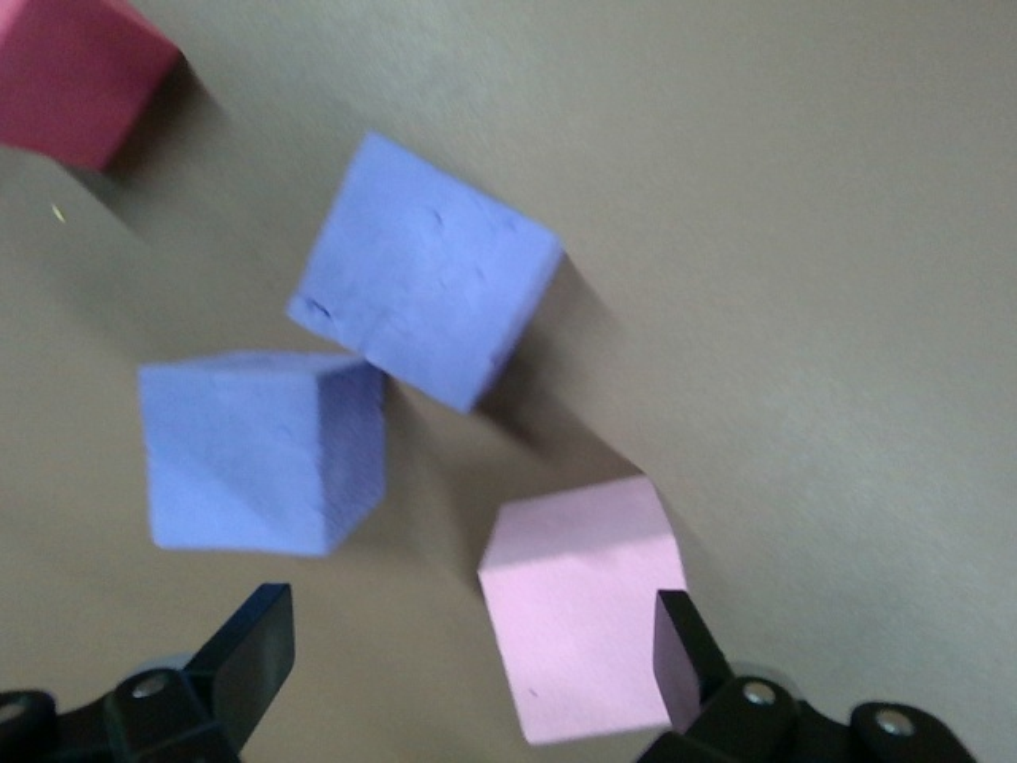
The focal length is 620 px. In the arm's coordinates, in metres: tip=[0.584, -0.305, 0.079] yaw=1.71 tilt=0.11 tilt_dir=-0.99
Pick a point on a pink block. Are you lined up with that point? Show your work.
Pink block: at (577, 563)
Going straight down, the gripper lands at: (486, 584)
Error right in the picture ~ 0.027 m
Error up in the picture ~ 0.007 m
Picture right, in the arm's axes = (cos(yaw), sin(yaw)) = (cos(1.71), sin(1.71)) = (-0.139, 0.990)
Picture up, in the arm's axes = (-sin(yaw), cos(yaw)) = (-0.990, -0.139)
Move = error right * picture right + error up * picture up = 0.027 * (-0.139, 0.990) + 0.007 * (-0.990, -0.139) = (-0.011, 0.026) m
Target = tip + move = (0.584, -0.305) + (-0.011, 0.026) = (0.573, -0.279) m
Distance to move = sqrt((-0.011)**2 + 0.026**2) = 0.028 m
Lined up (within 0.02 m)? 0.028 >= 0.02, so no
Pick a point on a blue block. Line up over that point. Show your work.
Blue block: at (429, 277)
Going straight down, the gripper lands at: (486, 584)
Error right in the picture ~ -0.015 m
Error up in the picture ~ 0.091 m
Picture right, in the arm's axes = (cos(yaw), sin(yaw)) = (cos(1.71), sin(1.71)) = (-0.139, 0.990)
Picture up, in the arm's axes = (-sin(yaw), cos(yaw)) = (-0.990, -0.139)
Move = error right * picture right + error up * picture up = -0.015 * (-0.139, 0.990) + 0.091 * (-0.990, -0.139) = (-0.088, -0.027) m
Target = tip + move = (0.584, -0.305) + (-0.088, -0.027) = (0.496, -0.332) m
Distance to move = sqrt((-0.088)**2 + (-0.027)**2) = 0.092 m
Already lined up (within 0.02 m)? 0.092 >= 0.02, so no
